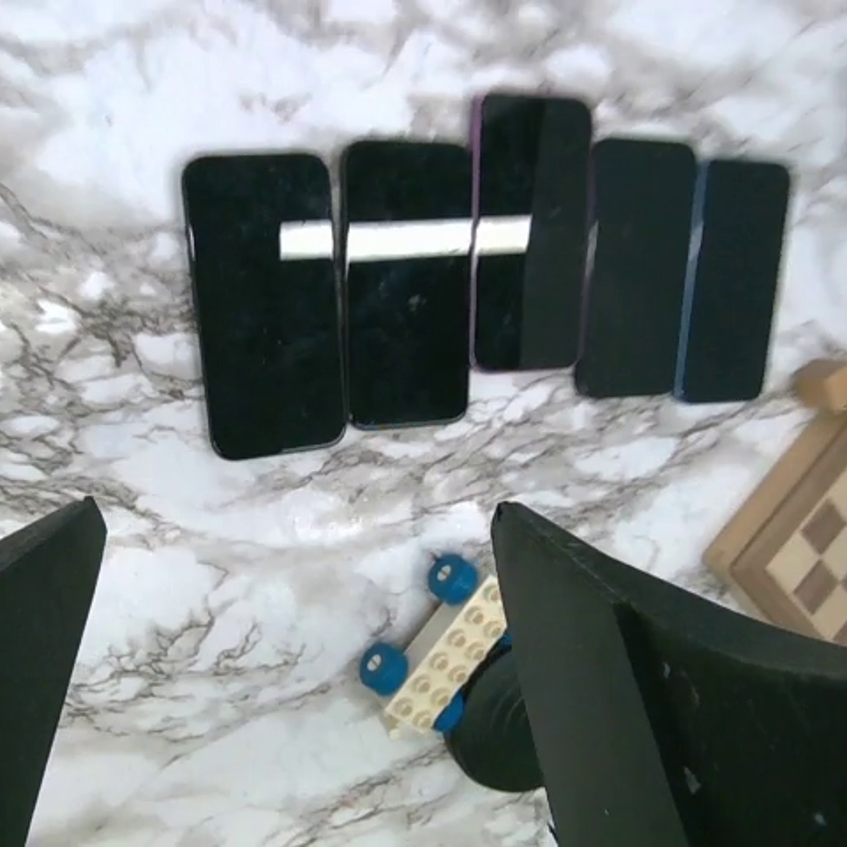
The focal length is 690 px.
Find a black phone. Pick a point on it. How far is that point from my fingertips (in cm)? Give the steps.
Where the fingertips would meet: pixel (296, 519), depth ≈ 14.9 cm
Black phone: pixel (530, 142), depth ≈ 36.1 cm
Ahead = object depth − fingertip depth = 36.1 − 14.9 = 21.2 cm
Right of the fingertips ≈ 11.4 cm
Down from the fingertips ≈ -17.1 cm
Total distance = √(ahead² + right² + down²) = √(21.2² + 11.4² + (-17.1)²) = 29.5 cm
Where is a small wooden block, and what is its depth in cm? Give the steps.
Position in the image: (828, 383)
Edge pixels: (830, 360), (830, 410)
Apparent span = 410 − 360 = 50 px
True span ≈ 3.2 cm
Depth = focal length × true span ÷ apparent span = 690 × 3.2 ÷ 50 = 44.2 cm
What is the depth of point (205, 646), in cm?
37.0
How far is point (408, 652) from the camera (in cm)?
39.4
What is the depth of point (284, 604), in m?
0.379
